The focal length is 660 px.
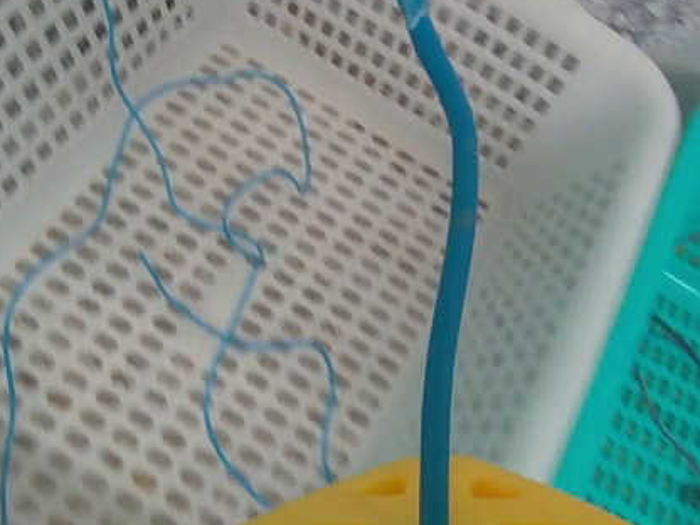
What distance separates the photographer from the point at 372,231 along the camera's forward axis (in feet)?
1.106

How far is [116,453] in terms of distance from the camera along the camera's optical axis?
282 mm

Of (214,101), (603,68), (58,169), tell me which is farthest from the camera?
(214,101)

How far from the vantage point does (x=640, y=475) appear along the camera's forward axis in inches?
12.30

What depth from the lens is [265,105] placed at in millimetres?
354

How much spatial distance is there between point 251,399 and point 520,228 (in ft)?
0.502

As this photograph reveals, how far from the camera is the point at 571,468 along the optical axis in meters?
0.207

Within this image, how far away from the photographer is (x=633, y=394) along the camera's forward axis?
1.073ft

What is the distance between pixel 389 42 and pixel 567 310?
172 mm

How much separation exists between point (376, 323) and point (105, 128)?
0.524 ft

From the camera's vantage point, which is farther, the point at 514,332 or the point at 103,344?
the point at 103,344

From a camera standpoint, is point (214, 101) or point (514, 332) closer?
point (514, 332)

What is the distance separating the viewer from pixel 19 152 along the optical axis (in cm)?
29.7

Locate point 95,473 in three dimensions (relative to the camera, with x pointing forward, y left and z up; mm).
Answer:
(278, 101, -84)

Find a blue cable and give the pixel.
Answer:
[455, 246]

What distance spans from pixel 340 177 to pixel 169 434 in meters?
0.148

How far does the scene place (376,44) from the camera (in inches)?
13.28

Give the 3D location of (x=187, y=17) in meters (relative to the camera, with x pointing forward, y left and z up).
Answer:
(0.349, 0.083, 0.127)
